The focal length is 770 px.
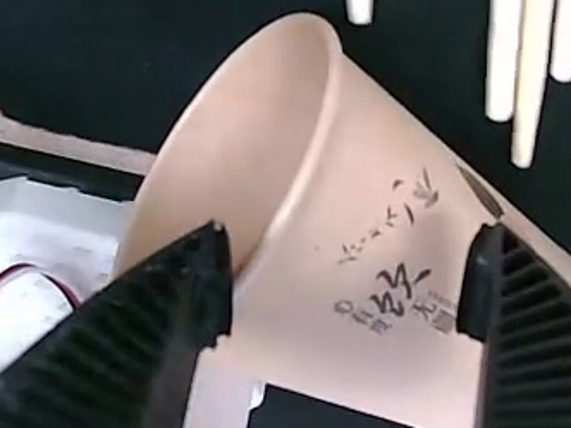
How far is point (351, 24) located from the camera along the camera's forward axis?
0.570 ft

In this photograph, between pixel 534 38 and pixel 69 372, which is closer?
pixel 69 372

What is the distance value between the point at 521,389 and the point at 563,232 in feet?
0.38

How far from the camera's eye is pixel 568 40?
163mm

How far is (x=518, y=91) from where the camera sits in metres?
0.18

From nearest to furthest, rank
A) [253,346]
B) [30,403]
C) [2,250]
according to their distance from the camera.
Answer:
[30,403], [253,346], [2,250]

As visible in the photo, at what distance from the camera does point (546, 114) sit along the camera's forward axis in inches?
7.11

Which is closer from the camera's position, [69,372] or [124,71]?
[69,372]

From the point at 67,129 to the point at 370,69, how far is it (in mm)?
81

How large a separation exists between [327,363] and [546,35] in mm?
84

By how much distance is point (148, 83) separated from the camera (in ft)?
0.63

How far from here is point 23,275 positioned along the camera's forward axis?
8.30 inches

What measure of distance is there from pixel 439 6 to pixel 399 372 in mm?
79

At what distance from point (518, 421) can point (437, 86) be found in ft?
0.34

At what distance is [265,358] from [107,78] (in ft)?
0.27

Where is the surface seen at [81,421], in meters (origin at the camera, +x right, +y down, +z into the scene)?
(-0.024, 0.024, 0.095)

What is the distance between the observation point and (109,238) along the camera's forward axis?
21.1 cm

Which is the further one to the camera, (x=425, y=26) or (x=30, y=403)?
(x=425, y=26)

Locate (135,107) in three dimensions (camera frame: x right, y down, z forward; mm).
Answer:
(-38, -27, 196)

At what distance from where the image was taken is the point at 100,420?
3.75 inches

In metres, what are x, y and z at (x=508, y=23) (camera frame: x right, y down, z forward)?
(0.048, -0.041, 0.163)

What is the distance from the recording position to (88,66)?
0.624 feet

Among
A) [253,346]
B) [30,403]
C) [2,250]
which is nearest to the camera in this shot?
[30,403]
